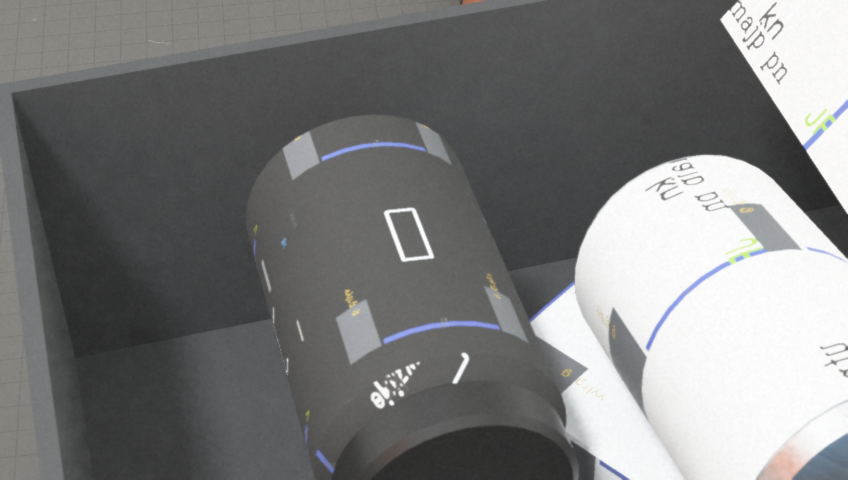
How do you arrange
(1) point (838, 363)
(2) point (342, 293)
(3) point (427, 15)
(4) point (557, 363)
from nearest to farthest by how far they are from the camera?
(1) point (838, 363)
(2) point (342, 293)
(4) point (557, 363)
(3) point (427, 15)

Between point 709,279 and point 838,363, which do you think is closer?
point 838,363

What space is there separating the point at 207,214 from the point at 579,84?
130 mm

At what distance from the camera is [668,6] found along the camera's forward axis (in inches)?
21.46

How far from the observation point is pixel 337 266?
0.445 m

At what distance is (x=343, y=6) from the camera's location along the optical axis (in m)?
0.733

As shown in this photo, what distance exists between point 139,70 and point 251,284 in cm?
10.2

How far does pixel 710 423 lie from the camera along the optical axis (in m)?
0.389

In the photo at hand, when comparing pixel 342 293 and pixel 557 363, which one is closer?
pixel 342 293

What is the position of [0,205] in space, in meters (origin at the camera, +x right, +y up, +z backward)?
(-0.161, 0.013, -0.645)

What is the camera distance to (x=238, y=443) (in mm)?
554

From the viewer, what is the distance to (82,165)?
52.8cm

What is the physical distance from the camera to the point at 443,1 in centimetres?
73.4

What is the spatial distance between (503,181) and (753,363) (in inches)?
8.05

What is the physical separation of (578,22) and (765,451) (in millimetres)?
208

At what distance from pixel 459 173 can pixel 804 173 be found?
180 millimetres

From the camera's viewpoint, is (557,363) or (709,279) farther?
(557,363)

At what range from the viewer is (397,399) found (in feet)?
1.354

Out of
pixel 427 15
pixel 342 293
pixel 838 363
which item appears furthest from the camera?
pixel 427 15

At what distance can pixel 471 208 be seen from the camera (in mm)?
473

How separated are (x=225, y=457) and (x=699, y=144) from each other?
0.196 metres

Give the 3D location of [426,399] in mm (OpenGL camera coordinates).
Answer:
(1, -38, -407)

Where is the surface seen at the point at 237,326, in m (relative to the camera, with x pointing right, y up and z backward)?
(-0.065, -0.030, -0.593)
